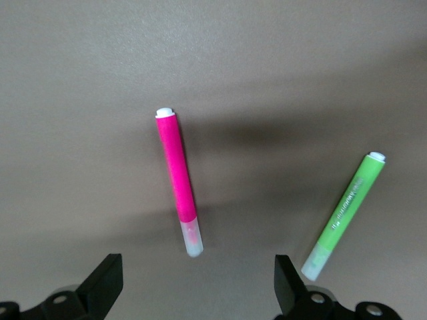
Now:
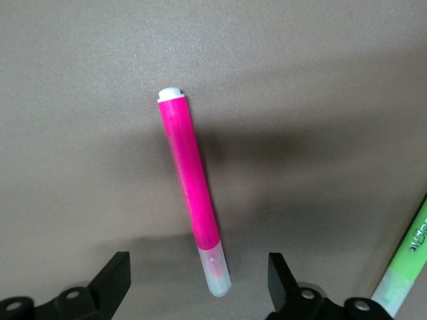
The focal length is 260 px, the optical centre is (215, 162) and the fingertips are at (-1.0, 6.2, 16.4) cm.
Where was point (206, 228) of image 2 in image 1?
[186, 206]
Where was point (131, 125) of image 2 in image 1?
[128, 121]
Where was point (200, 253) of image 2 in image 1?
[181, 224]
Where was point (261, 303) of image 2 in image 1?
[225, 264]
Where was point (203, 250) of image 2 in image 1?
[183, 222]
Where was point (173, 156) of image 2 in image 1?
[165, 155]
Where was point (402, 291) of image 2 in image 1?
[324, 257]
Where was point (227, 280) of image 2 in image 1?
[200, 245]
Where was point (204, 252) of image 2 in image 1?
[184, 224]
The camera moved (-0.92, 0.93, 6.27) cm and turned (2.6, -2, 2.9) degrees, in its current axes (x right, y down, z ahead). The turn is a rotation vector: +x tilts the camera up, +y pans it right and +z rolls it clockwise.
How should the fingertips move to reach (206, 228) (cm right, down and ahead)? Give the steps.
Match in image 1: (186, 206)
Lens distortion: small
With the camera's turn undone = (186, 206) rotated by (-2.6, 2, -2.9) degrees = (198, 219)
Shift in y = 219 - 228 = -9 px, too small to triangulate
Depth ≈ 15.5 cm
Right of the camera = (x - centre x) × depth / focal length = (206 - 215) × 15.5 / 260 = -0.5 cm
Down from the camera = (y - centre y) × depth / focal length = (228 - 162) × 15.5 / 260 = 3.9 cm
Offset = (right, down, depth) - fingertips = (-0.5, 3.9, 15.5) - (-1.0, 6.2, 16.4) = (0.5, -2.3, -0.9) cm
Between the fingers? no
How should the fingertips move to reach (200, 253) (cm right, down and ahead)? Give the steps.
Match in image 1: (181, 224)
Lens distortion: small
With the camera's turn undone = (181, 224) rotated by (-2.6, 2, -2.9) degrees = (193, 238)
Shift in y = 238 - 253 = -15 px
Pixels from centre = 238 - 162 = 76 px
Depth = (focal length × move down - pixels from centre × move ahead) / shift = (260 × 0.93 - 76 × 6.27) / (-15) = (241.8 - 476.52) / (-15) = -234.72 / (-15) = 15.6 cm
Right of the camera = (x - centre x) × depth / focal length = (200 - 215) × 15.6 / 260 = -0.9 cm
Down from the camera = (y - centre y) × depth / focal length = (253 - 162) × 15.6 / 260 = 5.5 cm
Offset = (right, down, depth) - fingertips = (-0.9, 5.5, 15.6) - (-1.0, 6.2, 16.4) = (0.1, -0.7, -0.8) cm
Between the fingers? yes
